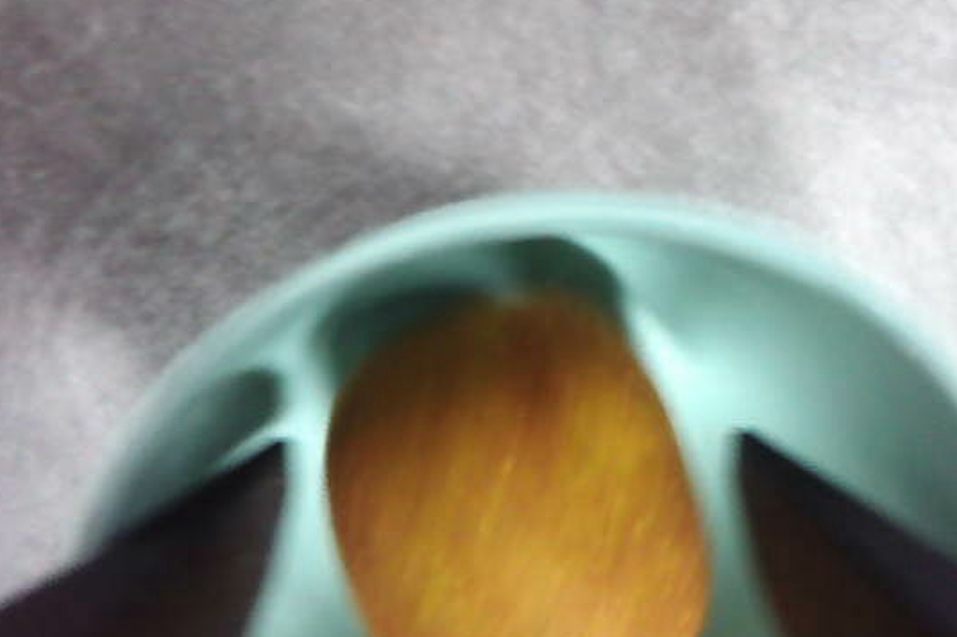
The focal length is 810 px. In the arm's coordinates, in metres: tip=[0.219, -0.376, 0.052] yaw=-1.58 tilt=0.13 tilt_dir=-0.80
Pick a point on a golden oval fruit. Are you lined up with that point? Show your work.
Golden oval fruit: at (519, 494)
Going straight down, the gripper lands at: (523, 455)
Gap right in the picture ≈ -0.003 m
Gap up in the picture ≈ 0.006 m (measured parallel to the ground, though from here the point appears below the landing spot)
Picture right, in the arm's axes = (cos(yaw), sin(yaw)) = (cos(-1.58), sin(-1.58)) = (-0.009, -1.000)
Picture up, in the arm's axes = (-sin(yaw), cos(yaw)) = (1.000, -0.009)
Move = gap right × picture right + gap up × picture up = -0.003 × (-0.009, -1.000) + 0.006 × (1.000, -0.009) = (0.006, 0.003) m
Goal = tip + move = (0.219, -0.376) + (0.006, 0.003) = (0.225, -0.373) m
Length of the move = √(0.006² + 0.003²) = 0.007 m
Lined up (within 0.02 m)? 0.007 < 0.02, so yes
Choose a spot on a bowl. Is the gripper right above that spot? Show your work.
Bowl: at (646, 213)
Going straight down, the gripper lands at: (523, 455)
Gap right in the picture ≈ 0.025 m
Gap up in the picture ≈ 0.031 m
Picture right, in the arm's axes = (cos(yaw), sin(yaw)) = (cos(-1.58), sin(-1.58)) = (-0.009, -1.000)
Picture up, in the arm's axes = (-sin(yaw), cos(yaw)) = (1.000, -0.009)
Move = gap right × picture right + gap up × picture up = 0.025 × (-0.009, -1.000) + 0.031 × (1.000, -0.009) = (0.031, -0.025) m
Goal = tip + move = (0.219, -0.376) + (0.031, -0.025) = (0.250, -0.401) m
Length of the move = √(0.031² + (-0.025)²) = 0.040 m
Lined up (within 0.02 m)? 0.040 ≥ 0.02, so no
